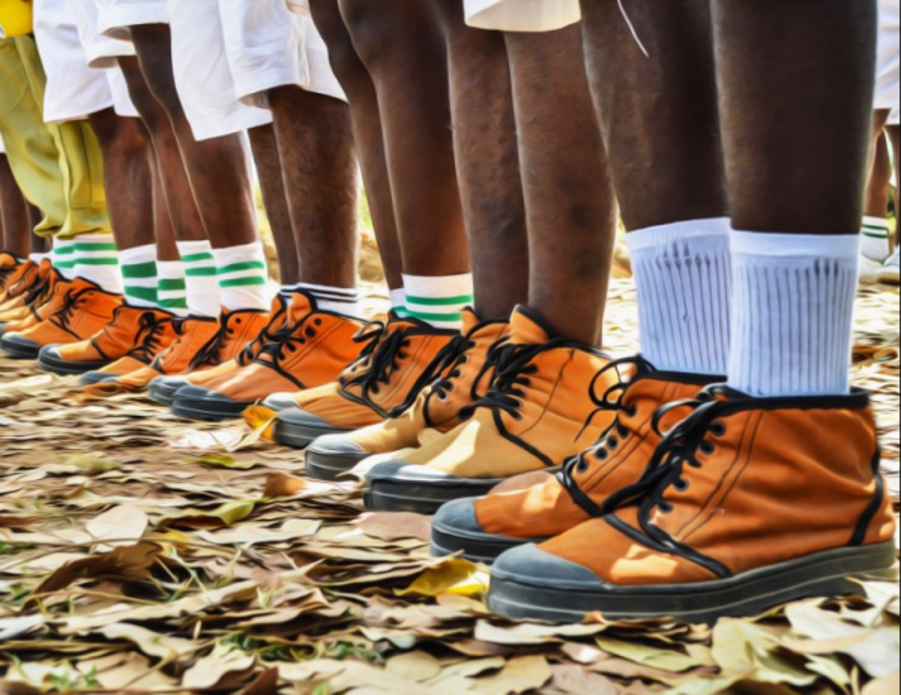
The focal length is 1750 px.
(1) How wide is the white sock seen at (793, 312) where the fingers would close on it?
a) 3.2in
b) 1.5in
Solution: a
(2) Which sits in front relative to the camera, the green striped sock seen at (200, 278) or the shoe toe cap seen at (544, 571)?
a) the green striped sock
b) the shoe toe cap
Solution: b
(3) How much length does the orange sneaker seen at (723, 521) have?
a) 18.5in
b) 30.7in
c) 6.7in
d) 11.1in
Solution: d
